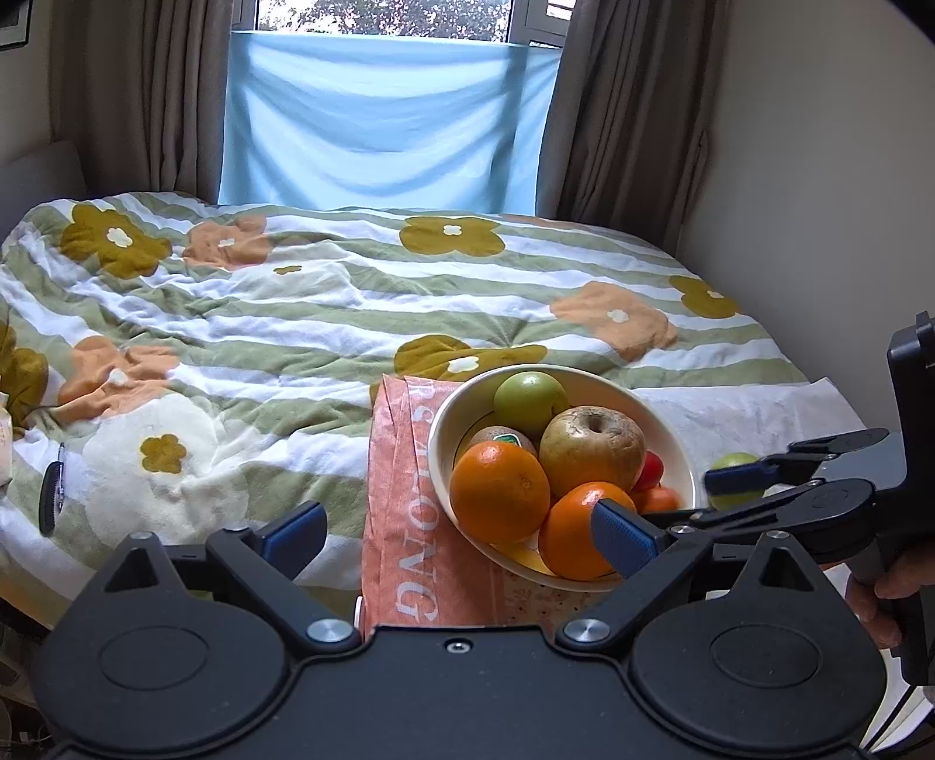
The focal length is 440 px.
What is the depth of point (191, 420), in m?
0.55
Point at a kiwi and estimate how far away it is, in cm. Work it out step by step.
Position in the image: (495, 428)
Edge pixels: (474, 434), (532, 442)
Size in pixels = √((532 − 474)² + (442 − 434)²) = 59 px
True size ≈ 3.9 cm
Distance from the camera = focal length × true size / size in pixels = 440 × 3.9 / 59 = 29.1 cm
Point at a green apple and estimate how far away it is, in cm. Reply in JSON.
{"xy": [527, 399], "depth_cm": 30.6}
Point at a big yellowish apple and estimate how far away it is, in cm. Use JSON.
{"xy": [589, 444], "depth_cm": 25.8}
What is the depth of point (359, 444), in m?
0.56
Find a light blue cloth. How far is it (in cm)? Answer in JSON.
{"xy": [332, 120], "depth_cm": 117.8}
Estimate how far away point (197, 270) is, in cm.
84.8
